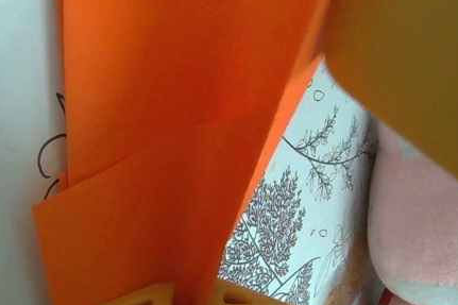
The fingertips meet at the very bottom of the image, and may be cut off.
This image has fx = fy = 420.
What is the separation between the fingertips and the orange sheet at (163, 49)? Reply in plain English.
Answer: It measures 5.6 cm.
